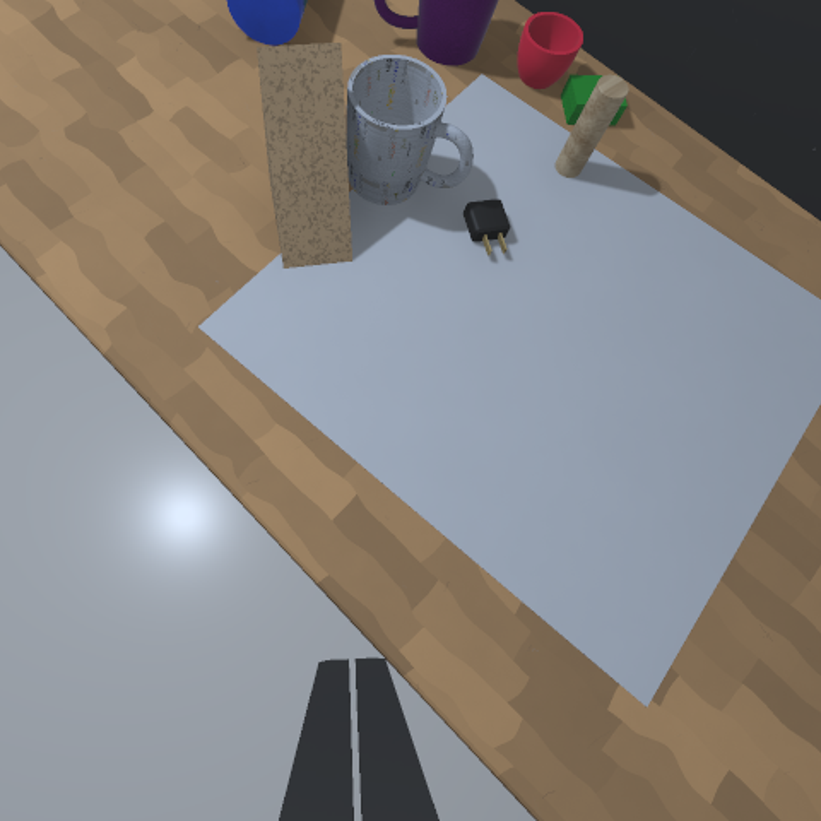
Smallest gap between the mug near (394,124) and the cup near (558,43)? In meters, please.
0.133 m
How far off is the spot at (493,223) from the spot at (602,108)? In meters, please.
0.112 m
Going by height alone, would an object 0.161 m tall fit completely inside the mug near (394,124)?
no
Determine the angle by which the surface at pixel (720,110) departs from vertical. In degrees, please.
0°
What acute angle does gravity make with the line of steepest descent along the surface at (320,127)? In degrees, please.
37°
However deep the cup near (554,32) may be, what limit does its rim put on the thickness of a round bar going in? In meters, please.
0.045 m
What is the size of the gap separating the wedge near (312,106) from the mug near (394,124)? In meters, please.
0.006 m
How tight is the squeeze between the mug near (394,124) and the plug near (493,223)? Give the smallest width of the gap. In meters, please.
0.018 m
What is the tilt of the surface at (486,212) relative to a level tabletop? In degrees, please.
0°
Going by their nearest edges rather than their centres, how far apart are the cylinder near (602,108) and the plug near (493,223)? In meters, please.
0.073 m
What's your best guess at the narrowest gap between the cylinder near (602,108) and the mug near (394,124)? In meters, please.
0.100 m
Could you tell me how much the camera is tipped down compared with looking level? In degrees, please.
68°
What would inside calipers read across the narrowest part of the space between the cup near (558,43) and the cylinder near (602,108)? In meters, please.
0.070 m
